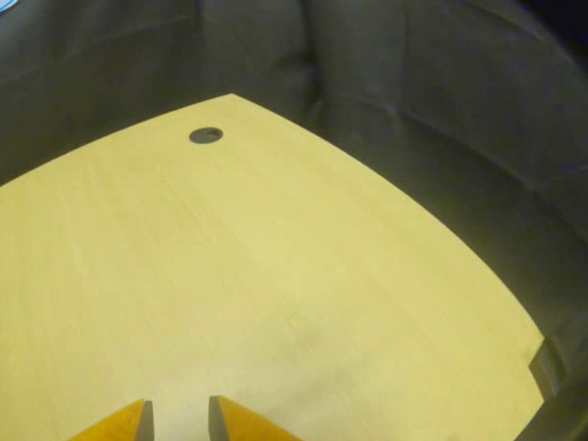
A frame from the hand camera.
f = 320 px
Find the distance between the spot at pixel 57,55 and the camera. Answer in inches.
15.4 in from the camera.
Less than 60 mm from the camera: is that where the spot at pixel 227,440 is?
No.
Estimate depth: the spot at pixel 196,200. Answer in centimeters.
Roughly 38.1 cm from the viewpoint.
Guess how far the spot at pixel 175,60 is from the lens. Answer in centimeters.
Depth: 54.7 cm.
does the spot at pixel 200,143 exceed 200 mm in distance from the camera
Yes.
